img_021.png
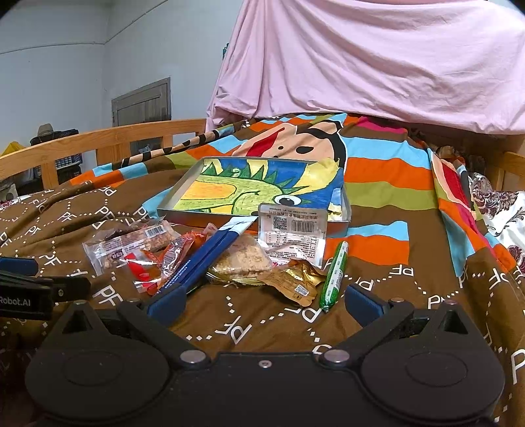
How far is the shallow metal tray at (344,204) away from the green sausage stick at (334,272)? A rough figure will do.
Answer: Just about 206 millimeters.
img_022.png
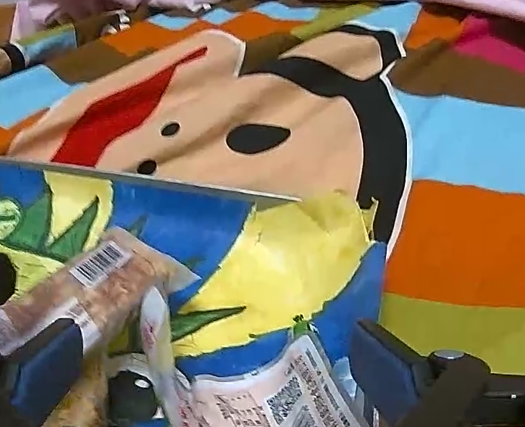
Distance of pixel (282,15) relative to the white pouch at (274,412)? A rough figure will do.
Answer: The distance is about 393 millimeters.
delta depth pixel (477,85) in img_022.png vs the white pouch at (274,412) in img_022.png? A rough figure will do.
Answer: Estimated 151 millimeters.
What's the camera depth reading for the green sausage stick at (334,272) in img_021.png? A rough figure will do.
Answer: Around 269 millimeters.
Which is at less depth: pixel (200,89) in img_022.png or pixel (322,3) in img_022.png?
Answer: Pixel (200,89) in img_022.png, it seems.
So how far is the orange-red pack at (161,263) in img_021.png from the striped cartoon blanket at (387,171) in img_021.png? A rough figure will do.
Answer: 500 millimeters
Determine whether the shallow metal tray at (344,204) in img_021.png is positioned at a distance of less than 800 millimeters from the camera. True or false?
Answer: true
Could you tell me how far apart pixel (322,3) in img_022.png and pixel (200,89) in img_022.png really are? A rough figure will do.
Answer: I get 186 millimeters.
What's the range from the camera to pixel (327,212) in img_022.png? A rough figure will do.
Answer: It's 334 millimeters away.
